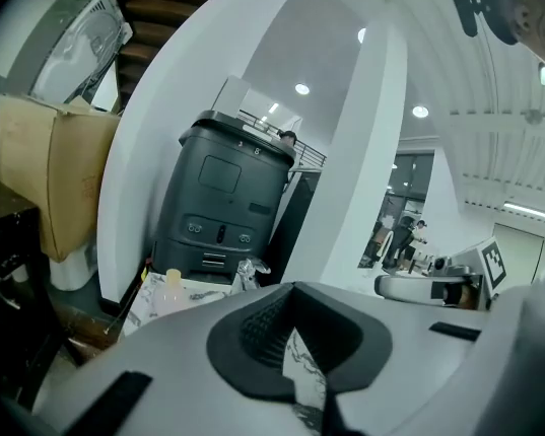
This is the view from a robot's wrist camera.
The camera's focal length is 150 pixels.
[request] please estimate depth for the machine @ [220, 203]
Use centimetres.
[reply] 65 centimetres.
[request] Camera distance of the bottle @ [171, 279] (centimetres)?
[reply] 29 centimetres.
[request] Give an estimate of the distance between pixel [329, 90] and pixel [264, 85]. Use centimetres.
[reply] 223 centimetres.
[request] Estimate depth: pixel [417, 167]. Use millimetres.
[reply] 3879 millimetres.
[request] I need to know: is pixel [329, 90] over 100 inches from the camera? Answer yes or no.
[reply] Yes.
